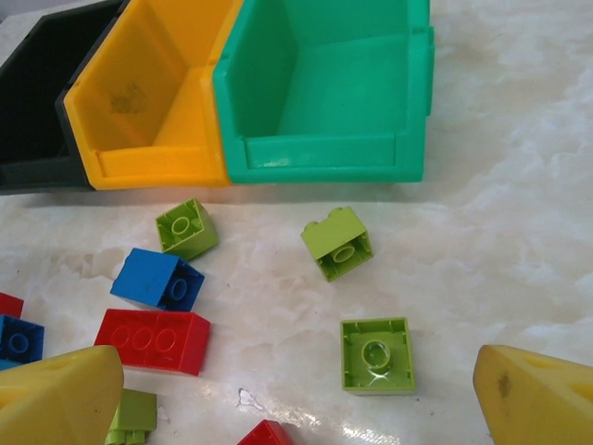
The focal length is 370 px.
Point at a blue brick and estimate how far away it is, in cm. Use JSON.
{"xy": [157, 280], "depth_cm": 21.4}
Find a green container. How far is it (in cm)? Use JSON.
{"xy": [324, 81], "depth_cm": 30.2}
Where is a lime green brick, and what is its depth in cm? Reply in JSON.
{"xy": [338, 245], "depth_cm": 19.1}
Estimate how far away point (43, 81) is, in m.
0.351
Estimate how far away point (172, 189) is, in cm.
29.6
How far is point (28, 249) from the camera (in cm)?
31.2
